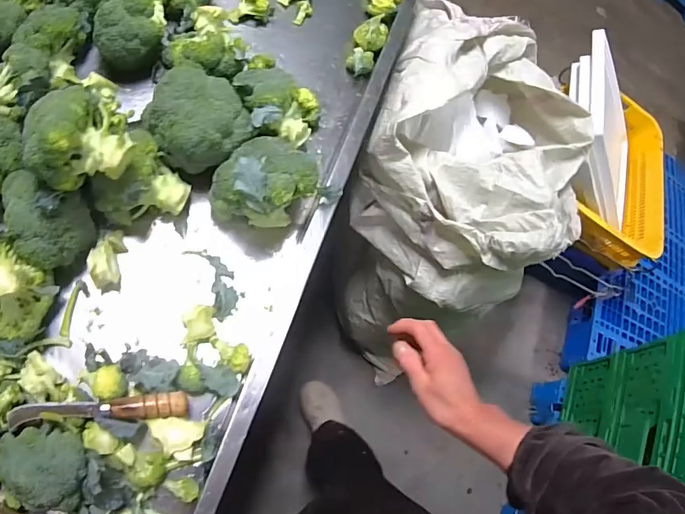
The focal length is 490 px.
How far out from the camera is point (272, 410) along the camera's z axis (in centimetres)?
118.7

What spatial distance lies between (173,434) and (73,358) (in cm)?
14.6

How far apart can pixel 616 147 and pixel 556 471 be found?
1589mm

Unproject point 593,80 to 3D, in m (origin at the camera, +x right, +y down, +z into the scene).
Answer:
(0.690, -0.467, 1.126)

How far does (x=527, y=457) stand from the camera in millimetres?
402

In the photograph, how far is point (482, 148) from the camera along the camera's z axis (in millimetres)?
1022

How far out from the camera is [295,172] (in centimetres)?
53.9

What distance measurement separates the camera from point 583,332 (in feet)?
5.177

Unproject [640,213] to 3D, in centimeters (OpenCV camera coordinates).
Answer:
(100.6, -12.9, 140.5)

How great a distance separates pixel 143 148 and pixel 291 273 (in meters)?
0.231

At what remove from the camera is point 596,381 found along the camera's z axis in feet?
4.147

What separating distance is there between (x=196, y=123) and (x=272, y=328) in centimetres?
24.8

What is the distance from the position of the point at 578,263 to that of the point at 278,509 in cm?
113.1

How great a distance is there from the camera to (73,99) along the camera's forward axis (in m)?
0.400

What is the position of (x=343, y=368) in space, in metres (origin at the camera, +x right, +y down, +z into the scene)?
(0.003, 0.327, 1.401)

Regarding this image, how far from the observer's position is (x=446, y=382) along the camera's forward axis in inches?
19.11

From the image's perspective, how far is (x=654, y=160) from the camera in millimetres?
1417
